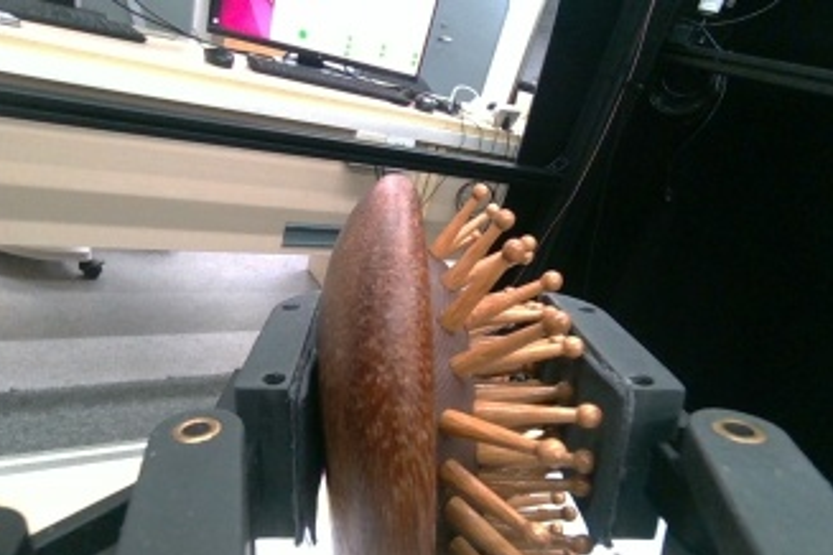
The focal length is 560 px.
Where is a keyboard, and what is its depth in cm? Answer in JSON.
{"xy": [85, 24], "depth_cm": 121.9}
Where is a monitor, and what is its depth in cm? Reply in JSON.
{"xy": [368, 34], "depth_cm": 156.5}
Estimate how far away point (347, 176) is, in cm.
141.9
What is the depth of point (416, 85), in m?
1.664
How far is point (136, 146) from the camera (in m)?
1.172
